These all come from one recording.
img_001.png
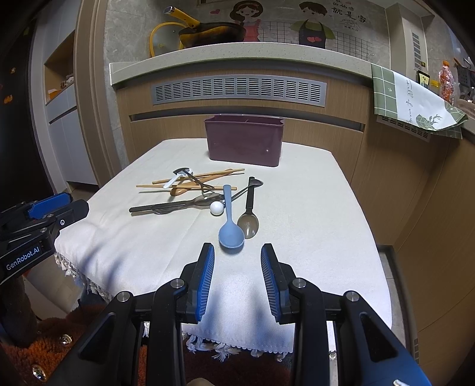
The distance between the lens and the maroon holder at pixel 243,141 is forty-one centimetres.
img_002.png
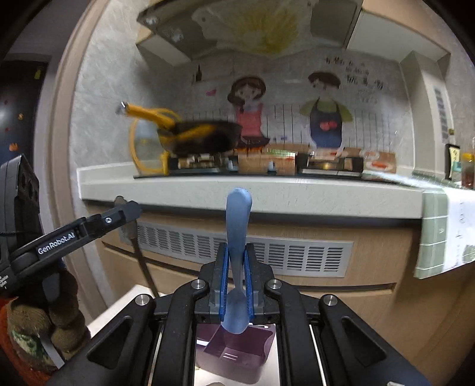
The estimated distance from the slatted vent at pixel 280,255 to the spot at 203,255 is sixteen centimetres.
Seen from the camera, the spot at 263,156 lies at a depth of eighty-three centimetres.
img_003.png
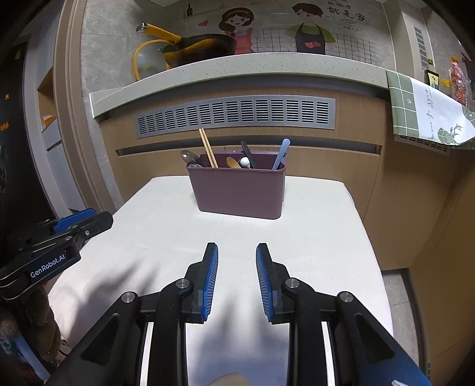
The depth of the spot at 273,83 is thirty-six centimetres.
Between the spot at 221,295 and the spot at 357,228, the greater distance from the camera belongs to the spot at 357,228.
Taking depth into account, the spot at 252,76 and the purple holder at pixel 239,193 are twenty-nine centimetres apart.
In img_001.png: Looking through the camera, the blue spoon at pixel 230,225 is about twenty-six centimetres away.
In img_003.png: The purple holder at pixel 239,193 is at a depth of thirty-three centimetres.
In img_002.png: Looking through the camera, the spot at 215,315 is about seven centimetres away.
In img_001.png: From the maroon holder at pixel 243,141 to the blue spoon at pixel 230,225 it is twenty-two centimetres.
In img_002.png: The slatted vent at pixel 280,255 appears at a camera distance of thirty-three centimetres.
